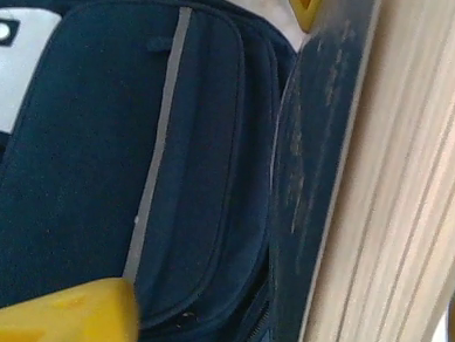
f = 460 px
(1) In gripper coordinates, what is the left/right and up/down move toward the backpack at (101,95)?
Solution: The gripper should go 0.139 m left and 0.047 m down.
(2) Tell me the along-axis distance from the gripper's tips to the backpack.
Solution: Estimated 0.242 m.
